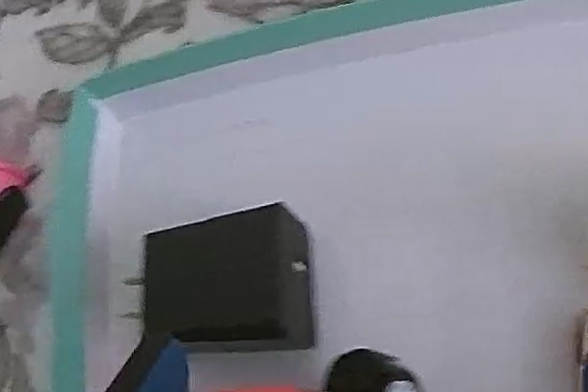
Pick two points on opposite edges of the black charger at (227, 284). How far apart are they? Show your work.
Real size ≈ 4.2 cm
Opposite edges: (226, 214), (229, 352)
Size in the image = √((229 − 226)² + (352 − 214)²) = 138 px
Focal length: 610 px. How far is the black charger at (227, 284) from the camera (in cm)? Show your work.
Depth = focal length × real size ÷ size in the image = 610 × 4.2 ÷ 138 = 18.6 cm
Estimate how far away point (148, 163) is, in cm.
23.1
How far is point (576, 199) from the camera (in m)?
0.195
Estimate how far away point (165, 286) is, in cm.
17.9
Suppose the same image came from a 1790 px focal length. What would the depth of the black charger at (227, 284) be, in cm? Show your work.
Depth = focal length × real size ÷ size in the image = 1790 × 4.2 ÷ 138 = 54.5 cm
